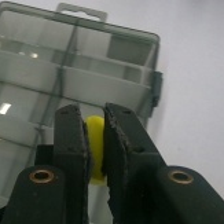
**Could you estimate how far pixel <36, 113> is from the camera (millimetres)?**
Pixel <36, 113> lies at roughly 234 millimetres from the camera.

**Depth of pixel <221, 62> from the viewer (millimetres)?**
From where the picture was taken, pixel <221, 62> is about 290 millimetres away.

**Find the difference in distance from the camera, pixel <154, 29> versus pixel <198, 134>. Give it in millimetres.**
The depth gap between pixel <198, 134> and the farther pixel <154, 29> is 48 millimetres.

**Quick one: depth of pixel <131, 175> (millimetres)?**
The camera is separated from pixel <131, 175> by 78 millimetres.

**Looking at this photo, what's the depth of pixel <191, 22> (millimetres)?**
The camera depth at pixel <191, 22> is 311 millimetres.

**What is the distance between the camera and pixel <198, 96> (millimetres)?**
Pixel <198, 96> lies at roughly 268 millimetres from the camera.

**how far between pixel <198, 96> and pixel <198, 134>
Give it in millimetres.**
In the real scene, pixel <198, 96> and pixel <198, 134> are separated by 35 millimetres, point to point.

